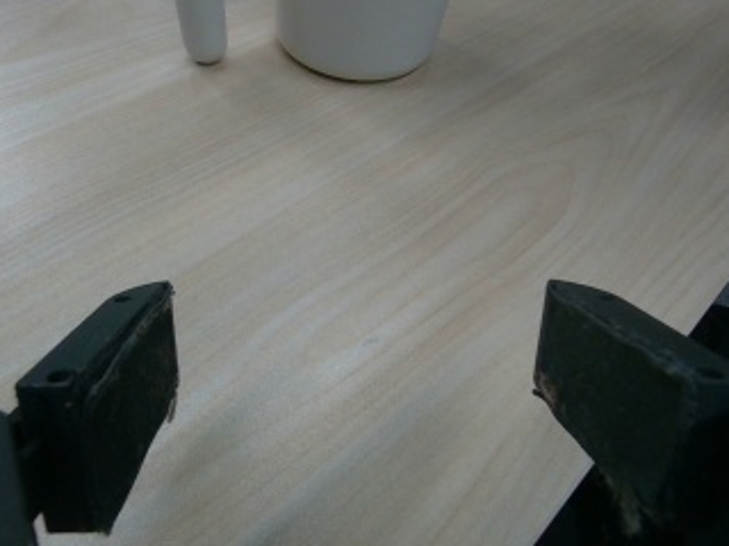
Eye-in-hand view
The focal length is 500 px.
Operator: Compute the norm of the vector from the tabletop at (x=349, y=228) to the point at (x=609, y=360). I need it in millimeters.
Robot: 93 mm
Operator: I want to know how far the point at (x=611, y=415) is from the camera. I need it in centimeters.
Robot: 7.9 cm
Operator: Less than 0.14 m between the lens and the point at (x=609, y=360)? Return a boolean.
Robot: True
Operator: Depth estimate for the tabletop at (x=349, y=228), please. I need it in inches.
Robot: 6.2 in
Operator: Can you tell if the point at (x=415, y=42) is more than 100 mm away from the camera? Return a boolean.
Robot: True
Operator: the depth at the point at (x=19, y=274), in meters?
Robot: 0.130 m
